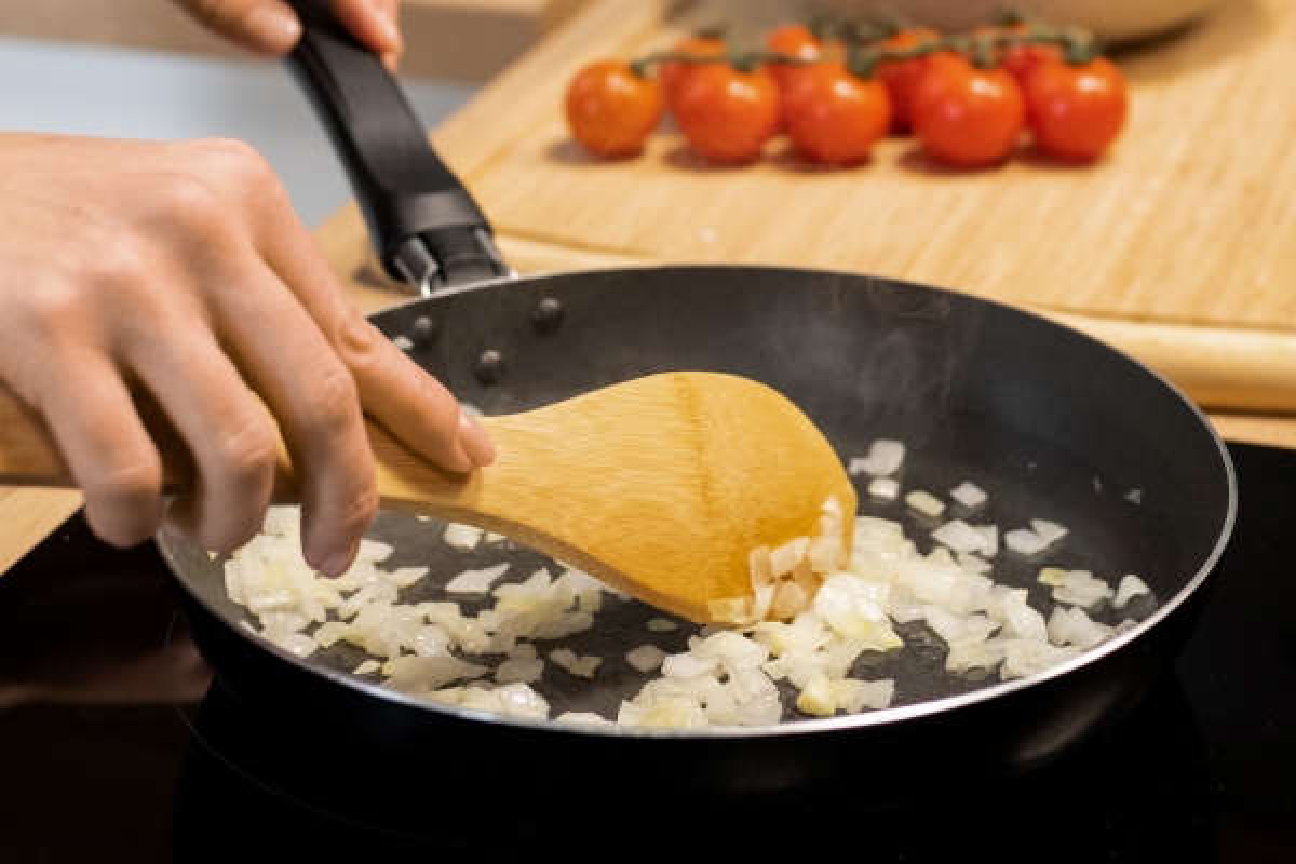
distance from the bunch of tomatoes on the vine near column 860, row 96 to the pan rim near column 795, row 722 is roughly 35.2 centimeters
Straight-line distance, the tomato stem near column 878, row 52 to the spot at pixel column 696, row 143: 7.1 centimeters.
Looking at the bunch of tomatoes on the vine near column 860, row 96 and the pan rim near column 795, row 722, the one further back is the bunch of tomatoes on the vine.
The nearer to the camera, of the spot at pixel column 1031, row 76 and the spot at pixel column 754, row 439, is the spot at pixel column 754, row 439.
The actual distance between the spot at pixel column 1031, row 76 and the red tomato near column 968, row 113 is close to 4.4 centimeters.
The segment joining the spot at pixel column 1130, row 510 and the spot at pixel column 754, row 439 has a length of 10.9 centimeters.
